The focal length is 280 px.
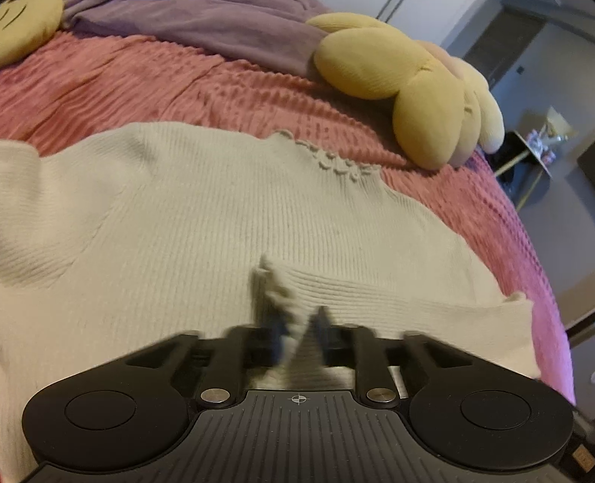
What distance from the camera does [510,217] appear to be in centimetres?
50.9

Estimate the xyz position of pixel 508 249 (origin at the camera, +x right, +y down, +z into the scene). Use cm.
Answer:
(37.7, 1.3, 40.1)

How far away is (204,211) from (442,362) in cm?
15.4

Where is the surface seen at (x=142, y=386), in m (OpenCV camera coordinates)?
(-0.040, 0.037, 0.058)

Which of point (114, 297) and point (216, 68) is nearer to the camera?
point (114, 297)

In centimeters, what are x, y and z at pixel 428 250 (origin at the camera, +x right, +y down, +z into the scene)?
(13.0, 0.9, 25.8)

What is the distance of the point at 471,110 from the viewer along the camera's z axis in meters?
0.416

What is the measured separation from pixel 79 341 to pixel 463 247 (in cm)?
35.4

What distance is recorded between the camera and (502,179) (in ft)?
5.752

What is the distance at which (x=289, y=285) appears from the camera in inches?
5.51

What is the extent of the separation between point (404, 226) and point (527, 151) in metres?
1.990

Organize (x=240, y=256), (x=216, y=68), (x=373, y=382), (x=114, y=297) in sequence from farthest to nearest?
(x=216, y=68) → (x=240, y=256) → (x=114, y=297) → (x=373, y=382)

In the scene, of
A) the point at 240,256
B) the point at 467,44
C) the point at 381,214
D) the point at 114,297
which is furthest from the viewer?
the point at 467,44

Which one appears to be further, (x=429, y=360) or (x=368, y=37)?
(x=368, y=37)

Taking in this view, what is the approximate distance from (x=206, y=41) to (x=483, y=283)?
0.515 m

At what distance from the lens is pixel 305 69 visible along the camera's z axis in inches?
15.46

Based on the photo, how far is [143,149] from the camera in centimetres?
17.5

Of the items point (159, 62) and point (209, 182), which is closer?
point (209, 182)

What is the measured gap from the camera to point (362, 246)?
220 mm

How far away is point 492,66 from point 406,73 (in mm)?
3223

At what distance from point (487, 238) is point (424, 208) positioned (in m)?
0.164

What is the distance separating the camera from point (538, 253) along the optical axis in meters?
1.468

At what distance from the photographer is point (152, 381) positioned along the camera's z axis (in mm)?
61
